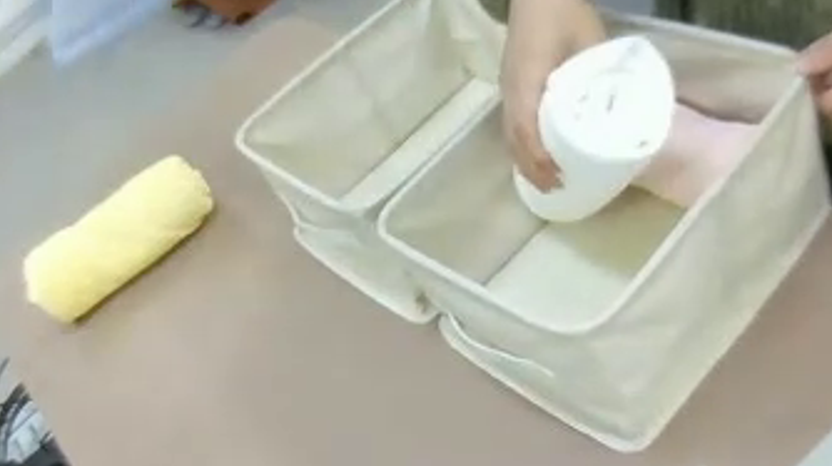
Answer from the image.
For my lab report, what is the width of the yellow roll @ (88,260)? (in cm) 8.8
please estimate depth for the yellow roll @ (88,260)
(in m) 0.935
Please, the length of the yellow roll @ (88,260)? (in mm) 230
